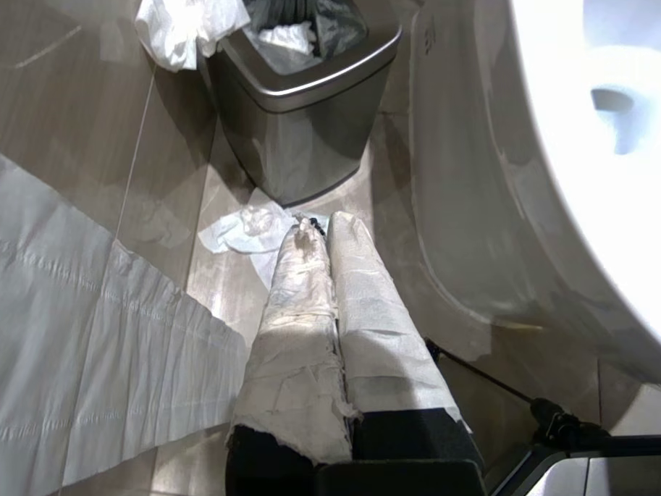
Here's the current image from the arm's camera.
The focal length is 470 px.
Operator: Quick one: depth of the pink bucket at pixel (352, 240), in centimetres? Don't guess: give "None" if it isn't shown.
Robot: None
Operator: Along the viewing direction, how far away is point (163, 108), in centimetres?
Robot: approximately 54.0cm
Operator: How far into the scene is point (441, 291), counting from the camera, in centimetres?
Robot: approximately 75.0cm
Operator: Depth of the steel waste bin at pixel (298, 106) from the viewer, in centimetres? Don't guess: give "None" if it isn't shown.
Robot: approximately 50.1cm
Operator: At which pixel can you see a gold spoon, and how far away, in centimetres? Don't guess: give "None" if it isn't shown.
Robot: None
